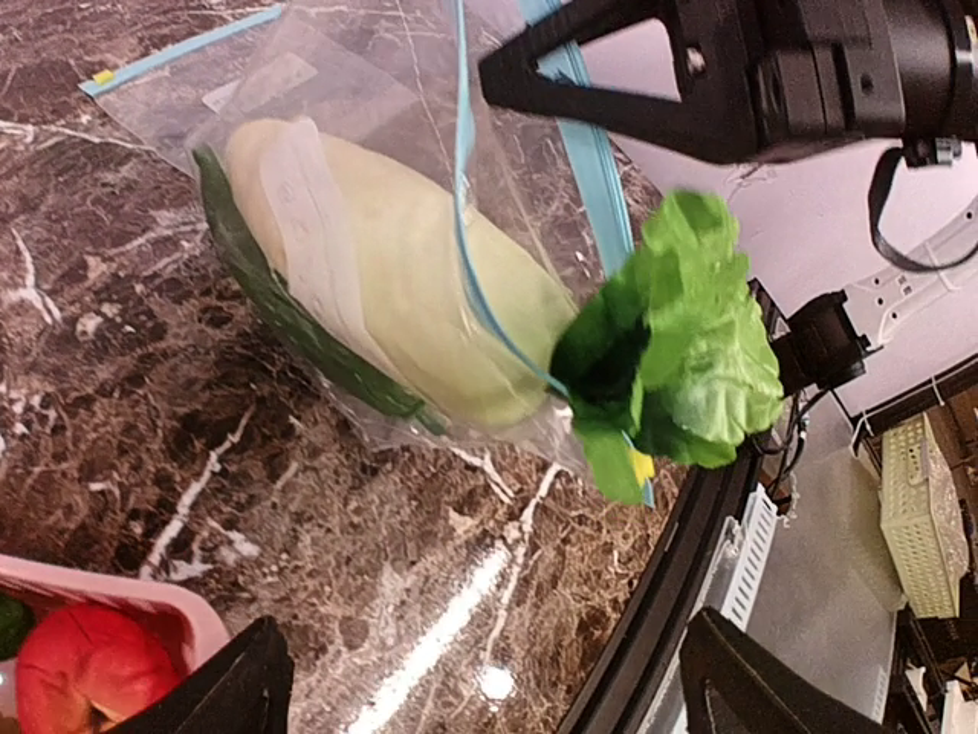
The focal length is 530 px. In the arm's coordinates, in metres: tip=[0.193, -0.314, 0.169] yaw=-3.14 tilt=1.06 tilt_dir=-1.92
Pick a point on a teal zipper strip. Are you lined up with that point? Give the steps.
Teal zipper strip: at (164, 57)
Spot straight below the gripper: (304, 642)
Error right in the picture ≈ -0.191 m
Error up in the picture ≈ 0.362 m
Picture right, in the arm's axes = (cos(yaw), sin(yaw)) = (cos(-3.14), sin(-3.14)) = (-1.000, -0.002)
Picture up, in the arm's axes = (-sin(yaw), cos(yaw)) = (0.002, -1.000)
Move = error right × picture right + error up × picture up = -0.191 × (-1.000, -0.002) + 0.362 × (0.002, -1.000) = (0.192, -0.362) m
Target = tip + move = (0.193, -0.314) + (0.192, -0.362) = (0.385, -0.676) m
Length of the move = √(0.192² + (-0.362)²) = 0.410 m
Lined up (within 0.02 m)? 0.410 ≥ 0.02, so no
